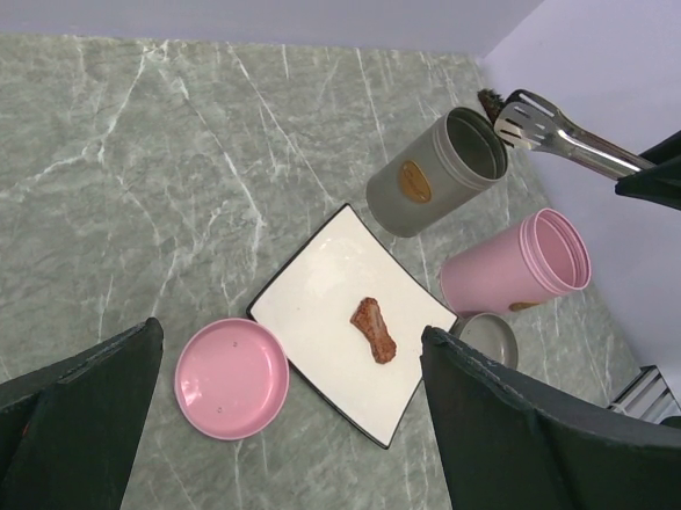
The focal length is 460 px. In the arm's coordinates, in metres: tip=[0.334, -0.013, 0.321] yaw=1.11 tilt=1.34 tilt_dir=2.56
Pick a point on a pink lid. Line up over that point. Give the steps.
Pink lid: at (233, 368)
Spot straight below the gripper: (143, 430)
Offset right in the image ~ 0.074 m
Offset up in the image ~ 0.064 m
Image right, in the arm's axes = (cos(yaw), sin(yaw)) = (cos(1.11), sin(1.11)) = (0.445, 0.896)
Image up, in the arm's axes = (-sin(yaw), cos(yaw)) = (-0.896, 0.445)
Move = offset right * image right + offset up * image up = 0.074 * (0.445, 0.896) + 0.064 * (-0.896, 0.445) = (-0.024, 0.095) m
Goal = tip + move = (0.334, -0.013) + (-0.024, 0.095) = (0.310, 0.082) m
Distance to move = sqrt((-0.024)**2 + 0.095**2) = 0.098 m
Already lined up (within 0.02 m)? 0.098 >= 0.02, so no
